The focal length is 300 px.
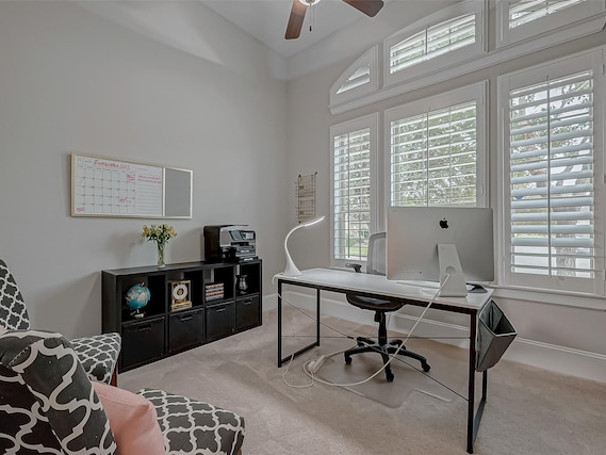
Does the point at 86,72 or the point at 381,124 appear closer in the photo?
the point at 86,72

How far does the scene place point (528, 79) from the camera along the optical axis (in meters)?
2.35

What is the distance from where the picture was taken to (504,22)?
2.47m

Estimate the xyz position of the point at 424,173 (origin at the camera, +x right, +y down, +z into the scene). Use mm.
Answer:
(1220, -544, 2927)

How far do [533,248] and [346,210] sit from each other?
1.87 metres

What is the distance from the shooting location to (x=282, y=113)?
14.0 feet

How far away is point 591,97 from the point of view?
2082mm

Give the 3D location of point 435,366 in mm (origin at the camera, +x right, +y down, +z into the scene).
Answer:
(1077, 1126, 2375)

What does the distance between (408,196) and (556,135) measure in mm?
1254

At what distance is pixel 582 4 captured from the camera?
2.11 meters

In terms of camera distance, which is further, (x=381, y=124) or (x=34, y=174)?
(x=381, y=124)

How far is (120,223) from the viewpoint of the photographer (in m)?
2.79

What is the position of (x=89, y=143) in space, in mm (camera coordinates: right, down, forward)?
(-1817, -720, 2591)

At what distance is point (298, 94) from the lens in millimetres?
4160

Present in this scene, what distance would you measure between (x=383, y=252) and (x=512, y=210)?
3.65 ft

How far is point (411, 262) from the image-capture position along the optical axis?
1.77 metres

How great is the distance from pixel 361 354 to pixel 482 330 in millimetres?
1268

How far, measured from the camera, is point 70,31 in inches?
98.3

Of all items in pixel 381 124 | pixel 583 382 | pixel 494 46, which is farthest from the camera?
pixel 381 124

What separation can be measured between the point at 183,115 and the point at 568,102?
3.44 meters

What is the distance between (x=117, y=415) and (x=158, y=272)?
2.09 meters

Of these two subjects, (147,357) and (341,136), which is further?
(341,136)

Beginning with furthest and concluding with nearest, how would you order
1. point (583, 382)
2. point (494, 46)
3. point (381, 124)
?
1. point (381, 124)
2. point (494, 46)
3. point (583, 382)
